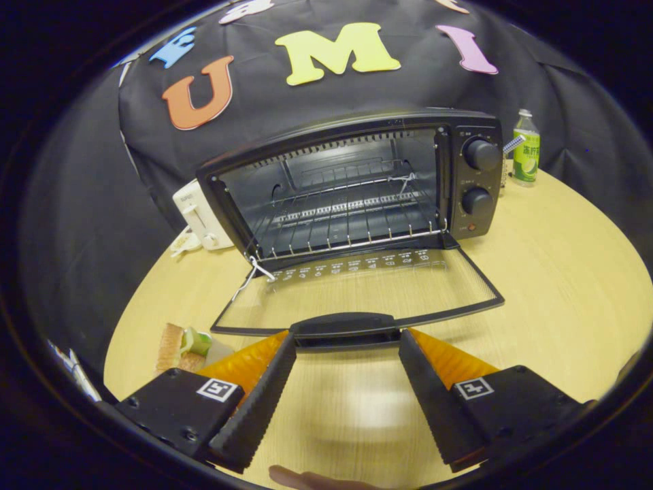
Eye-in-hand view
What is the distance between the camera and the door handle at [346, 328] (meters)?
0.144

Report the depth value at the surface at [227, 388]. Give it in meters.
0.062

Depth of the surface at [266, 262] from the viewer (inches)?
11.7

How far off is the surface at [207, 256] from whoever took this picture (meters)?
0.383

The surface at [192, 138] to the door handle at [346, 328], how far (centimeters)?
79.0

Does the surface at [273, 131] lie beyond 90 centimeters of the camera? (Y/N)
N

